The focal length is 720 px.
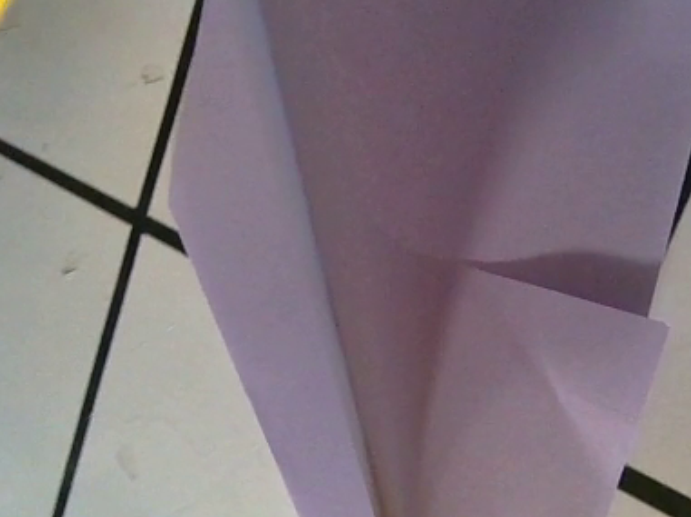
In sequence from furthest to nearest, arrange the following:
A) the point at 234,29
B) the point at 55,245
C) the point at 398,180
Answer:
the point at 55,245 → the point at 234,29 → the point at 398,180

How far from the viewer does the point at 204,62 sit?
0.485 ft

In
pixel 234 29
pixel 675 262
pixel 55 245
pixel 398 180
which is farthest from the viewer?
pixel 55 245

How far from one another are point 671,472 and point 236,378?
81 mm

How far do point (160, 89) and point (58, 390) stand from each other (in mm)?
74

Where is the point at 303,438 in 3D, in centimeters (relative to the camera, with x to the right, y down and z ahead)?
(-0.8, 3.4, 13.2)

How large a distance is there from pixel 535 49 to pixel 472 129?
0.015 meters

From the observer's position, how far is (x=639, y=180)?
0.333ft

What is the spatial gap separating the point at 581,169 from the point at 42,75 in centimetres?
13.2

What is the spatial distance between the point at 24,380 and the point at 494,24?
0.137 metres

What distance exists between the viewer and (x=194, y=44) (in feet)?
0.492

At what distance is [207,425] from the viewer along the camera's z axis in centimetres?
14.5

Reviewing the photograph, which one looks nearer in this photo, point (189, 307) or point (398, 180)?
point (398, 180)

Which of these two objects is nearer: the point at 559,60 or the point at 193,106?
the point at 559,60

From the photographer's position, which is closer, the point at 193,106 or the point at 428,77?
the point at 428,77

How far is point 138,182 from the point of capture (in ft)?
0.517

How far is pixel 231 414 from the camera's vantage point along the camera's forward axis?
0.142 meters

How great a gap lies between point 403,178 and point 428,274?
0.055 ft

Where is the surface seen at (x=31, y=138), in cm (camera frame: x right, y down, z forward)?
(-7.5, -2.9, 17.8)

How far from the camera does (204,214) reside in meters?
0.147

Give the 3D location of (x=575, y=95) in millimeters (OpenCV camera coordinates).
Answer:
(34, -24, 106)

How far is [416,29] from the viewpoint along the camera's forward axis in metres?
0.121

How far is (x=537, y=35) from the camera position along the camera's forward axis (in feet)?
0.358
